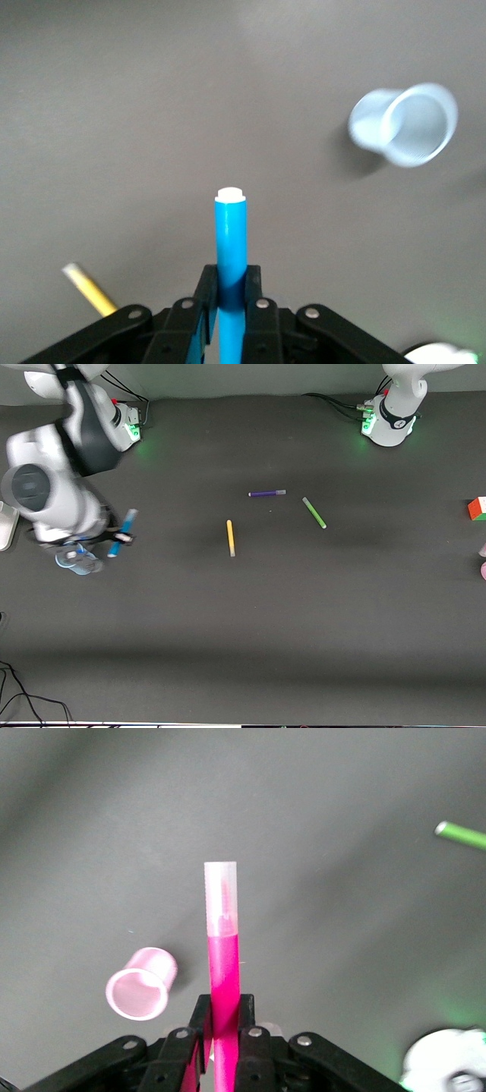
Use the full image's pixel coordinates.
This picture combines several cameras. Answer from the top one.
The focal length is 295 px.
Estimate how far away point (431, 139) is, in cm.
36.0
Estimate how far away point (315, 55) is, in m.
0.40
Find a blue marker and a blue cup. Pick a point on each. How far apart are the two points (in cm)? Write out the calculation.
Blue marker: at (230, 246), depth ≈ 14.5 cm
Blue cup: at (406, 126), depth ≈ 40.4 cm
Difference in the image plane ≈ 25.5 cm
Depth difference = 40.4 − 14.5 = 25.9 cm
Straight-line distance = √(difference in the image plane² + depth difference²) = √(25.5² + 25.9²) = 36.3 cm
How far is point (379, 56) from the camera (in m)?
0.41
